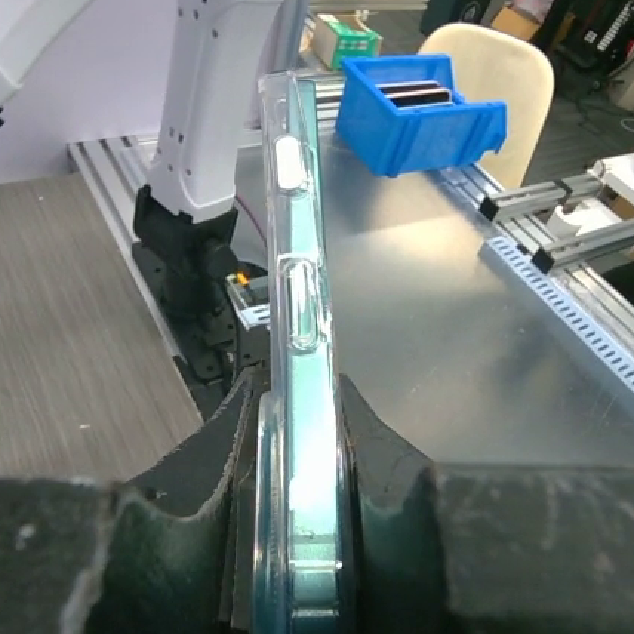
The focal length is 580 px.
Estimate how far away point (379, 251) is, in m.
0.743
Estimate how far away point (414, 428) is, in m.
0.562
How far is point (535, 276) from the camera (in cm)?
77.3
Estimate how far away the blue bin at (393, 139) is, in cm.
84.6
